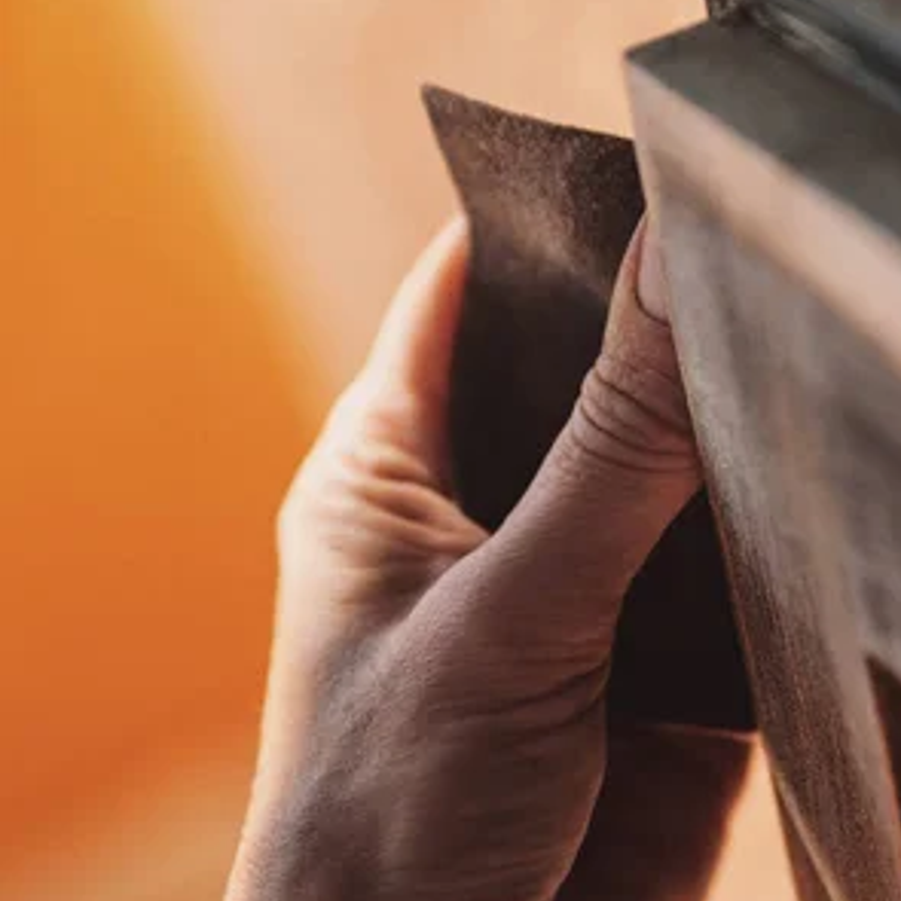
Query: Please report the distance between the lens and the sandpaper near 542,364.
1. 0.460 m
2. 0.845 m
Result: 1.
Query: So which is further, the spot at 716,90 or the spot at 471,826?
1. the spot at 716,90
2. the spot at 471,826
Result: 2.
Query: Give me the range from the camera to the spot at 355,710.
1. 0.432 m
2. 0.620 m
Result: 1.
